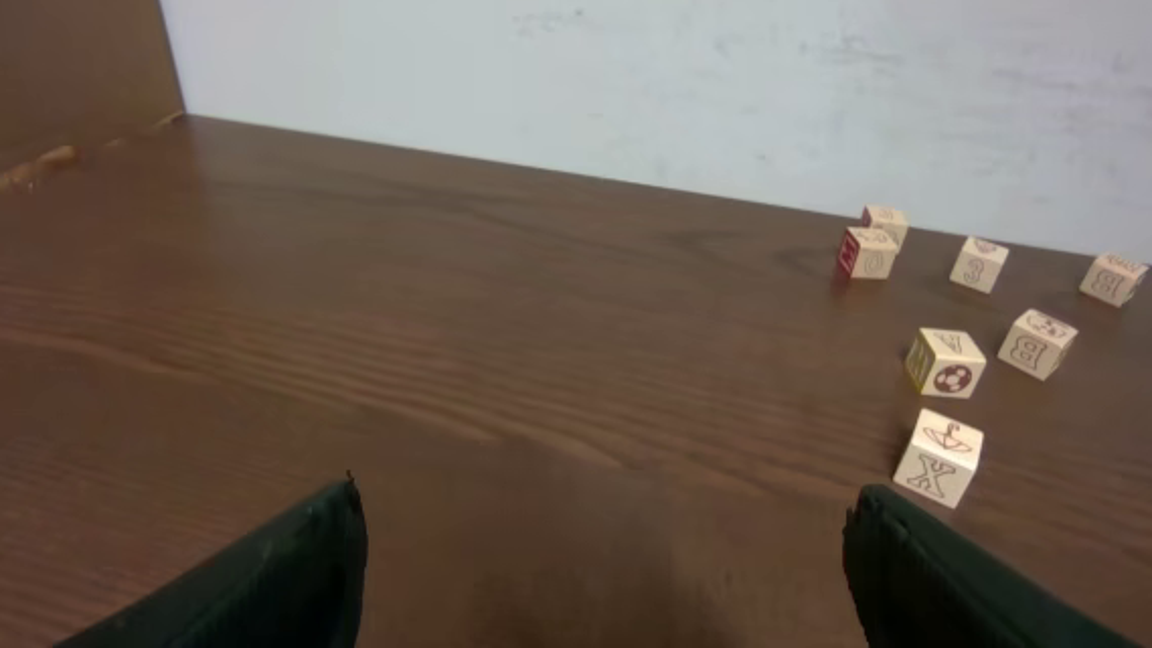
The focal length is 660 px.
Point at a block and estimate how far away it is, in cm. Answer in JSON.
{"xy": [942, 454], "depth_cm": 30.6}
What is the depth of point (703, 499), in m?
0.31
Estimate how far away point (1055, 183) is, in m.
0.55
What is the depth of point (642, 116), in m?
0.58
